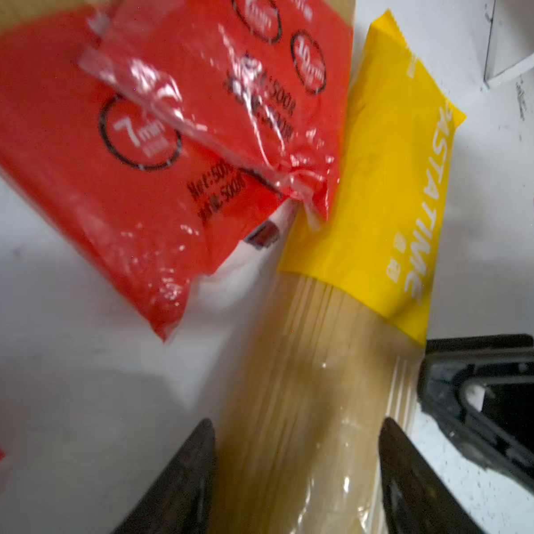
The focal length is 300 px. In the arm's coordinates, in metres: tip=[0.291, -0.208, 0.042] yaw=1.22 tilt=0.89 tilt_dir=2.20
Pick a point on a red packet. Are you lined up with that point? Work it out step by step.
Red packet: pixel (236, 69)
Where the gripper would land if it went straight down: (282, 429)
Offset right in the picture ≈ -0.028 m
Offset up in the picture ≈ 0.104 m
Picture right, in the arm's axes = (cos(yaw), sin(yaw)) = (cos(1.22), sin(1.22)) = (0.344, 0.939)
Picture up, in the arm's axes = (-sin(yaw), cos(yaw)) = (-0.939, 0.344)
Move = offset right × picture right + offset up × picture up = -0.028 × (0.344, 0.939) + 0.104 × (-0.939, 0.344) = (-0.107, 0.009) m
Goal = tip + move = (0.291, -0.208) + (-0.107, 0.009) = (0.184, -0.199) m
Distance to move = √((-0.107)² + 0.009²) = 0.107 m
Lined up (within 0.02 m)? 0.107 ≥ 0.02, so no
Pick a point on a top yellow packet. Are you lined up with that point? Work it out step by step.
Top yellow packet: pixel (370, 252)
Where the gripper would land if it went straight down: (282, 429)
Offset right in the picture ≈ 0.039 m
Offset up in the picture ≈ 0.060 m
Picture right, in the arm's axes = (cos(yaw), sin(yaw)) = (cos(1.22), sin(1.22)) = (0.344, 0.939)
Picture up, in the arm's axes = (-sin(yaw), cos(yaw)) = (-0.939, 0.344)
Move = offset right × picture right + offset up × picture up = 0.039 × (0.344, 0.939) + 0.060 × (-0.939, 0.344) = (-0.043, 0.057) m
Goal = tip + move = (0.291, -0.208) + (-0.043, 0.057) = (0.248, -0.151) m
Distance to move = √((-0.043)² + 0.057²) = 0.071 m
Lined up (within 0.02 m)? 0.071 ≥ 0.02, so no
